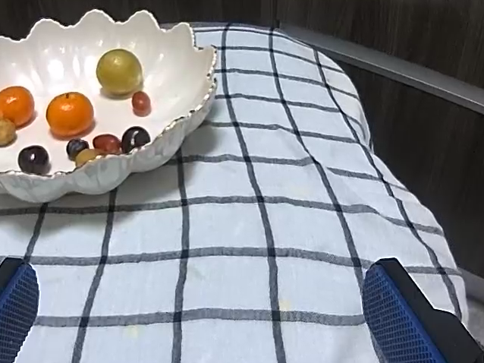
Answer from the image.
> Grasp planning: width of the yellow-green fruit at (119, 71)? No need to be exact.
5 cm
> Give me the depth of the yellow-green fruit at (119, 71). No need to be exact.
47 cm
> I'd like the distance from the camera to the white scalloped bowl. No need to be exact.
52 cm
